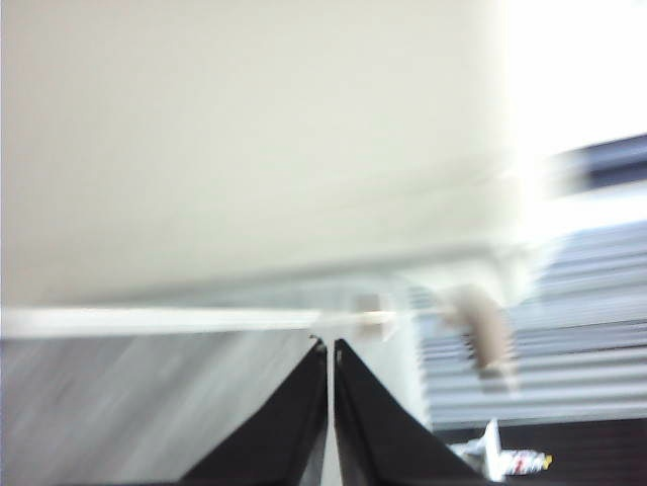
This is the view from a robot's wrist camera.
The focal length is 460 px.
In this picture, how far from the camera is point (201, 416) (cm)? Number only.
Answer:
30.1
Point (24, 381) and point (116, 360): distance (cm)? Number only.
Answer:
4.9
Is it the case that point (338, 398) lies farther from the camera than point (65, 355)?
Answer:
nope
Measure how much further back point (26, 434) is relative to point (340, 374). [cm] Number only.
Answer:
9.6
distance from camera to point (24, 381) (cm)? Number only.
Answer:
19.9
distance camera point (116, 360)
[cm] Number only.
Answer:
24.5
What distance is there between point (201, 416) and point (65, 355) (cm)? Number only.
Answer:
11.0
